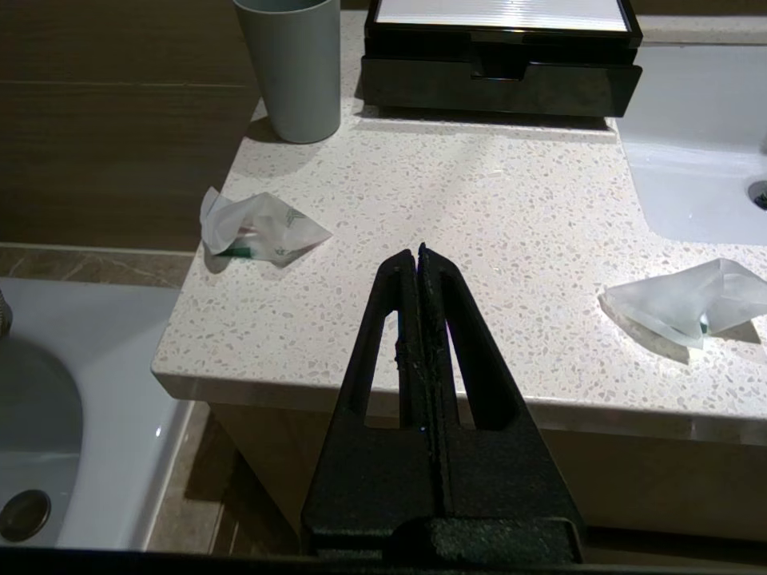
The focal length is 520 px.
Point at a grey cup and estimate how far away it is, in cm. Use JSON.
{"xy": [289, 26], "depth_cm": 34.1}
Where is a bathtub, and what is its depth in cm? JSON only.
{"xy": [41, 416], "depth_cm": 81.0}
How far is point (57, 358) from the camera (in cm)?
59.5
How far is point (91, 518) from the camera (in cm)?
47.7
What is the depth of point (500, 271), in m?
0.340
